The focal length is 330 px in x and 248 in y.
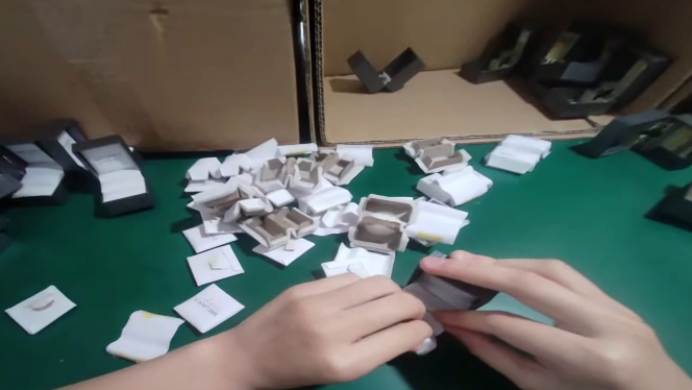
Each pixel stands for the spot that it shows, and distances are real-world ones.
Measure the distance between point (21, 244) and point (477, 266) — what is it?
0.391m

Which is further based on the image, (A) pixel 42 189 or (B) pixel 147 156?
(B) pixel 147 156

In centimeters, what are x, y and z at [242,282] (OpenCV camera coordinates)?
(-8.3, 9.1, 24.6)

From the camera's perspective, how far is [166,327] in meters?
0.202

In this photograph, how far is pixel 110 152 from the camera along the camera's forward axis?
0.313 metres

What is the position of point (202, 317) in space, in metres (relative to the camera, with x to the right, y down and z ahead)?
(-0.104, 0.116, 0.210)

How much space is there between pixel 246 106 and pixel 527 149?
29.5cm

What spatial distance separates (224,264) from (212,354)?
0.113m

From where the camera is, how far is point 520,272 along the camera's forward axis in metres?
0.169

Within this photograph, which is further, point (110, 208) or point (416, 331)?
point (110, 208)

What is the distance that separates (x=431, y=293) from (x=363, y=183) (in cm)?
17.9

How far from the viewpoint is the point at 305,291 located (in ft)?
0.571

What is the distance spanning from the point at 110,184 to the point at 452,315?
1.115 feet

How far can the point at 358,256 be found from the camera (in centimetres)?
27.7

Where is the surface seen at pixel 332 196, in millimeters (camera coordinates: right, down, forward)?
(-13, 2, 312)

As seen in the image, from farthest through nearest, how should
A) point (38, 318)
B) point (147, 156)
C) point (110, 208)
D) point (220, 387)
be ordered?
1. point (147, 156)
2. point (110, 208)
3. point (38, 318)
4. point (220, 387)

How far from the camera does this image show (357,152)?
15.93 inches

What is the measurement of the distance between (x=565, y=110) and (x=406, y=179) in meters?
0.227

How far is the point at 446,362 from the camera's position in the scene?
197mm

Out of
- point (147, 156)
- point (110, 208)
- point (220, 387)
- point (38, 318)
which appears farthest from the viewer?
point (147, 156)

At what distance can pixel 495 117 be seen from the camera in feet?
4.817

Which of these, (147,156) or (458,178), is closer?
(458,178)

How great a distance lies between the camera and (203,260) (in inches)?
10.22
